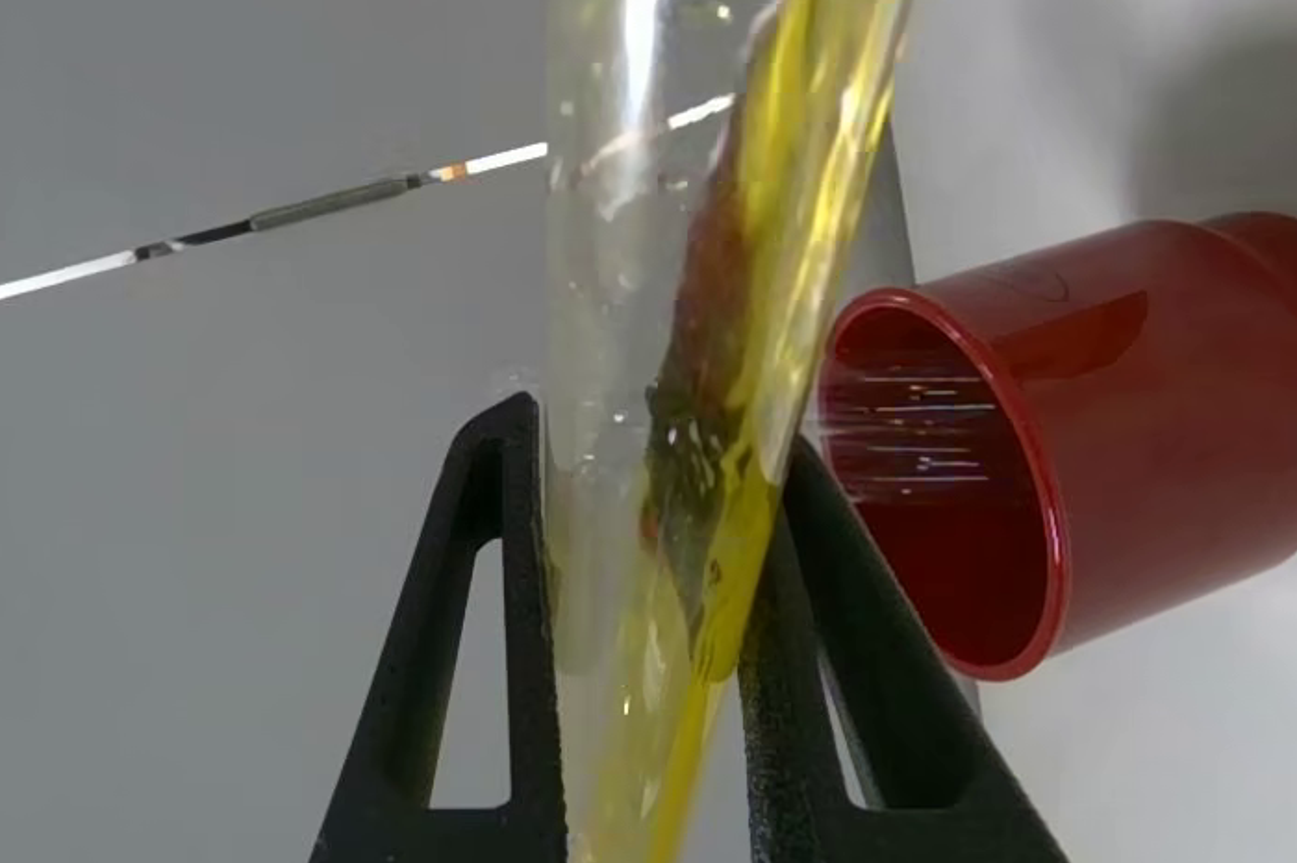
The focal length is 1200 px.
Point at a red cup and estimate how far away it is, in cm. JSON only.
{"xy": [1120, 406], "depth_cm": 21.2}
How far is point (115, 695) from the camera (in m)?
0.36
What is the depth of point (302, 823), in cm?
38.0
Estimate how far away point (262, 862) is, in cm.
37.9
